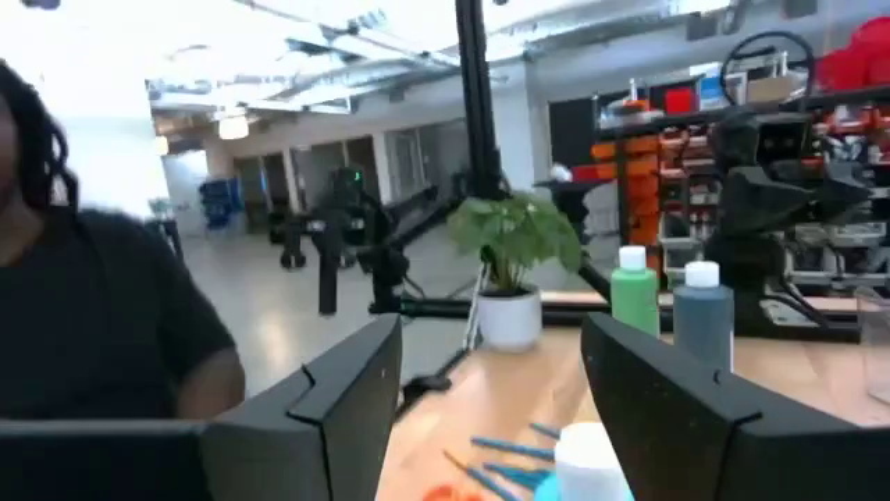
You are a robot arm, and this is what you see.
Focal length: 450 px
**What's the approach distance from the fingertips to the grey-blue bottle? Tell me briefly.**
Something like 0.269 meters.

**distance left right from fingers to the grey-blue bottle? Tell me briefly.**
From here, 0.220 meters to the right.

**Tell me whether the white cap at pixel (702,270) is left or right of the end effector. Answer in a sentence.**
I'd say right.

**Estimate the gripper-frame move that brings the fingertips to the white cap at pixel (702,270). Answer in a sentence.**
You'd move 0.225 meters to the right, 0.105 meters down and 0.287 meters forward.

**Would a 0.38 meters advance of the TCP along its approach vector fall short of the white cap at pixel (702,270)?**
nope

